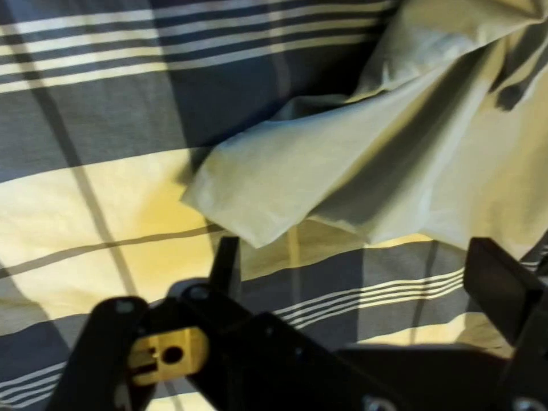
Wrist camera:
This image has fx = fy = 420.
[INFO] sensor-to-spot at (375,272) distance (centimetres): 46.2
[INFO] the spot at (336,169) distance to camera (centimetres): 31.0
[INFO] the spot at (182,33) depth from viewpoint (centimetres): 26.2
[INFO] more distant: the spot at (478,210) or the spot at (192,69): spot at (478,210)
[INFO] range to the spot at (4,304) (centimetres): 34.7
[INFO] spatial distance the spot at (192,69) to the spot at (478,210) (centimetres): 33.0
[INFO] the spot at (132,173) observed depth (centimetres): 31.2
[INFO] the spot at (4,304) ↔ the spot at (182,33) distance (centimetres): 26.7
